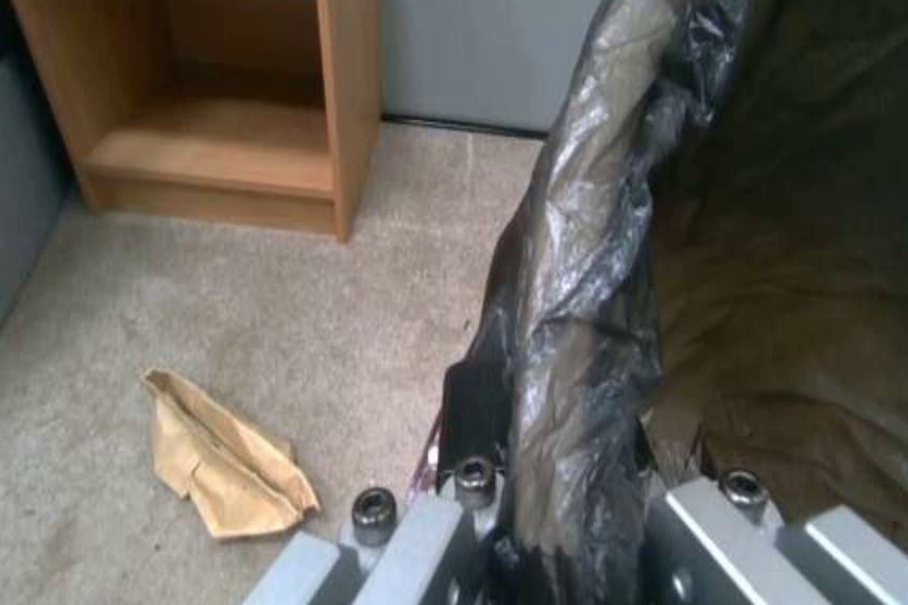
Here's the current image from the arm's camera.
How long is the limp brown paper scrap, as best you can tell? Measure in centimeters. 21.8cm or so.
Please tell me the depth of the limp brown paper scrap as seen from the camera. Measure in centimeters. Its depth is about 54.9cm.
